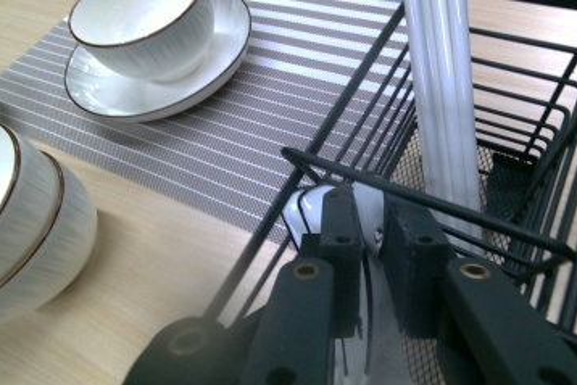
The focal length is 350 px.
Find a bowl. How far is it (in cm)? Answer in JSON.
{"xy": [47, 269], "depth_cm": 20.0}
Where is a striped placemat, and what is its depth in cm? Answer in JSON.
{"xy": [202, 155], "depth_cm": 29.3}
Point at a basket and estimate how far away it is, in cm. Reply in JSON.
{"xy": [539, 126], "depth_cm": 19.6}
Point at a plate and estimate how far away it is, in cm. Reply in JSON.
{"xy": [128, 100], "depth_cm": 33.4}
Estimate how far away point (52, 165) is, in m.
0.215
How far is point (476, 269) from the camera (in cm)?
7.1
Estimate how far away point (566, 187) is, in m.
0.230
